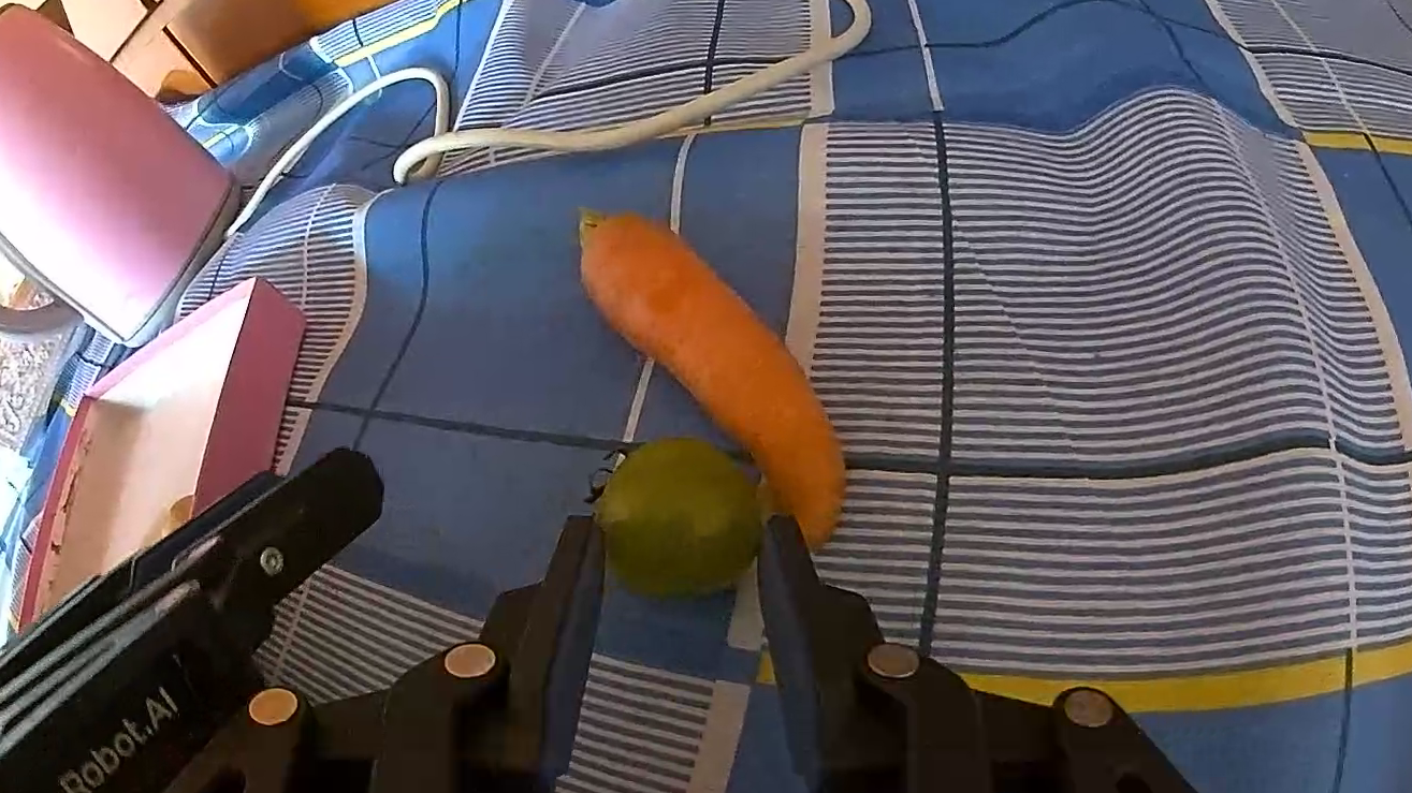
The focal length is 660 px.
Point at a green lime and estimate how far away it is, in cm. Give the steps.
Pixel: (684, 517)
Endpoints: (675, 438), (686, 598)
Span in pixels = √((686 − 675)² + (598 − 438)²) = 160 px
Physical span ≈ 3.2 cm
Depth = focal length × physical span / span in pixels = 660 × 3.2 / 160 = 13.2 cm
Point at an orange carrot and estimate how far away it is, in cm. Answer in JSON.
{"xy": [716, 351], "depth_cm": 14.5}
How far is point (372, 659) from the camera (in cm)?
15.2
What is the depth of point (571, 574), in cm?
9.9
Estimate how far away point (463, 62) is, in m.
0.323
